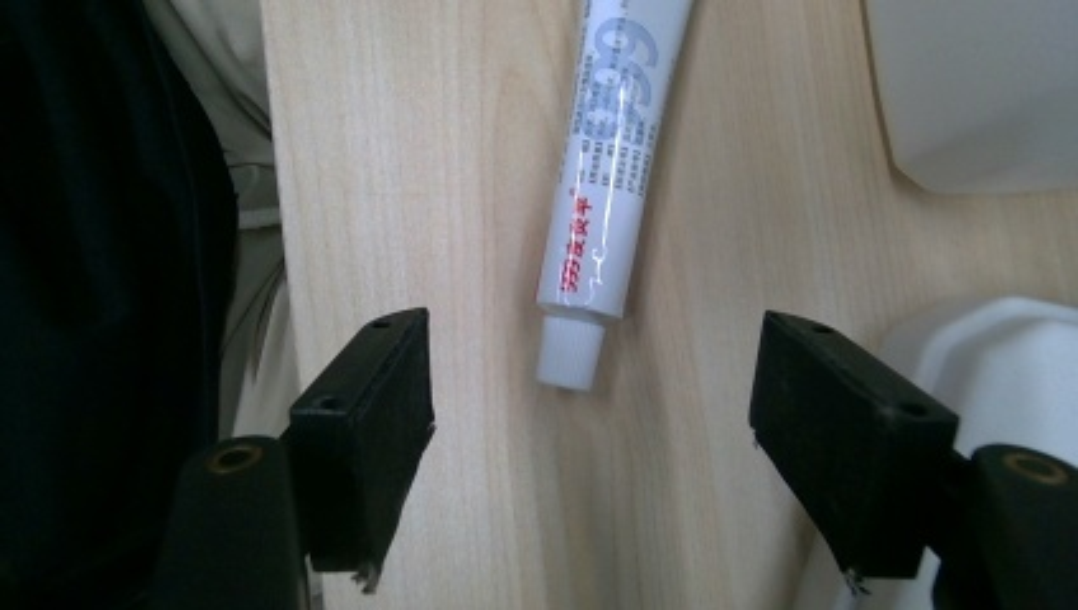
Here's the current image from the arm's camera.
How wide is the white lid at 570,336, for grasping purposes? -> 13 millimeters
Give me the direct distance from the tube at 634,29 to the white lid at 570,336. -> 76 millimeters
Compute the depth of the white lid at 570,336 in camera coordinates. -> 129 millimeters
